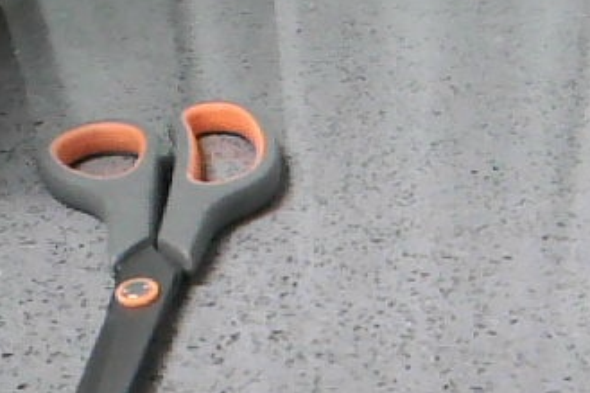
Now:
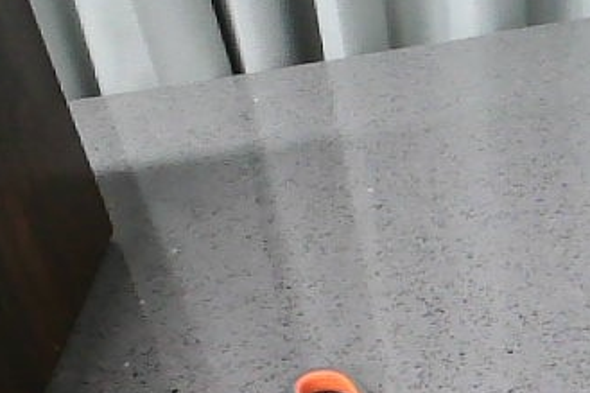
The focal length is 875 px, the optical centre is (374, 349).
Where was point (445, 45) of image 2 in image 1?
out of view
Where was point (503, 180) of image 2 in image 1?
out of view
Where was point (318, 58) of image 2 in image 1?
out of view
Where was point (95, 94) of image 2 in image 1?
out of view
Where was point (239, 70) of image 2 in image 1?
out of view
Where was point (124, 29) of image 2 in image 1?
out of view
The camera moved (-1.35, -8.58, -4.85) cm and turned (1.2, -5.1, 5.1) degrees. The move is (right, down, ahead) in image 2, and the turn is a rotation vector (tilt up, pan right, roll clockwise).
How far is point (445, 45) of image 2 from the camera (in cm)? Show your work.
In image 1: out of view, so can't triangulate
Depth by eye ≈ 71.1 cm
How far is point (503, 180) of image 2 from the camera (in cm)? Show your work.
In image 1: out of view, so can't triangulate
Depth by eye ≈ 50.9 cm
